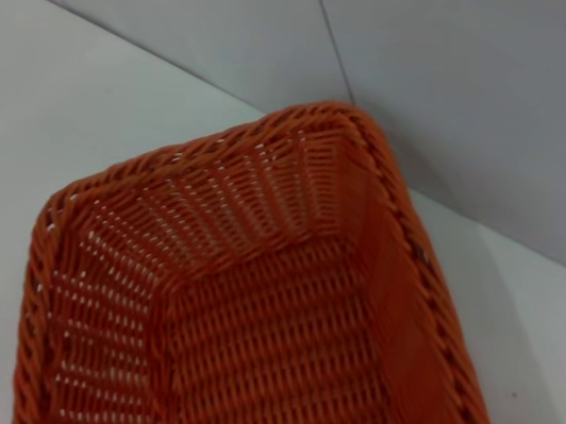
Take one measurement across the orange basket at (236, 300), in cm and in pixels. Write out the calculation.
Real size ≈ 21.2 cm
Edge pixels: (25, 285), (445, 285)
Size in the image = 445 − 25 = 420 px
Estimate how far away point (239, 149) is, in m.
0.348
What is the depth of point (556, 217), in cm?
33.4
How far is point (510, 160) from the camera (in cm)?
32.3
